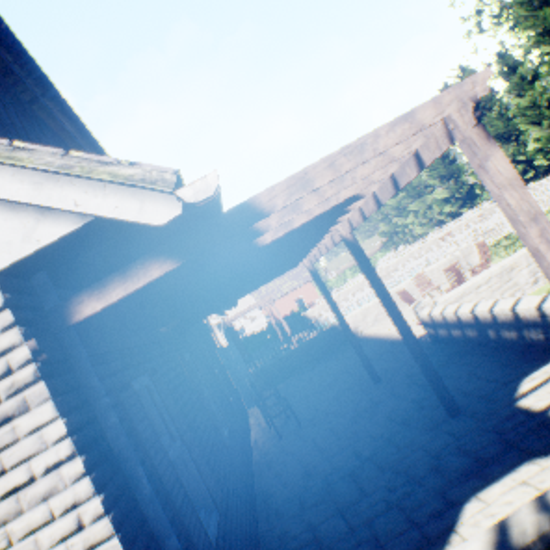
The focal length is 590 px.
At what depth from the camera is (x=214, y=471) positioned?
7.64m

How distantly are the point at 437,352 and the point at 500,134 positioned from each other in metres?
40.3

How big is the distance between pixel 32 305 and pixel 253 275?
196 inches

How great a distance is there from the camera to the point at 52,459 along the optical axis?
343 cm

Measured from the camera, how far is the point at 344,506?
7.78 metres

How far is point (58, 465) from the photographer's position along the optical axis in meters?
3.43

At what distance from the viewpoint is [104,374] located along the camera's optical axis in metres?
4.85

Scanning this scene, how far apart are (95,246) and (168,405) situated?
2.92 meters

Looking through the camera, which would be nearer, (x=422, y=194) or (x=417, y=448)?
(x=417, y=448)

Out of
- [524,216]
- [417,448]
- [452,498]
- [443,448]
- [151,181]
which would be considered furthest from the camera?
[417,448]

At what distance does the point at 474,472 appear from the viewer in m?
6.66

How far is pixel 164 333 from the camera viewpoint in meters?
9.23

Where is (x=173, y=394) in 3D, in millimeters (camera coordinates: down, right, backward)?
(1447, -1271, -7567)

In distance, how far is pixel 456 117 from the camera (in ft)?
13.0

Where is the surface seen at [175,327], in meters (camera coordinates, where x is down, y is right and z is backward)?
(0.92, -1.82, -10.91)

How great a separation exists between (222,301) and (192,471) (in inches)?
189

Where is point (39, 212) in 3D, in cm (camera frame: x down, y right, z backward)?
(-38, -144, -353)

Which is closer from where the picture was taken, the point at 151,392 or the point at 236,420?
the point at 151,392

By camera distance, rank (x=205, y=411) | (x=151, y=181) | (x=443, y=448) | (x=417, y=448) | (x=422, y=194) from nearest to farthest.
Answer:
(x=151, y=181)
(x=443, y=448)
(x=417, y=448)
(x=205, y=411)
(x=422, y=194)

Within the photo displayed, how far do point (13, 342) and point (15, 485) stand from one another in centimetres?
77

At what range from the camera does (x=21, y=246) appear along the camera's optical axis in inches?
138

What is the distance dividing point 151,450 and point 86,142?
7.10 metres

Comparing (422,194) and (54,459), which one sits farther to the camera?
(422,194)
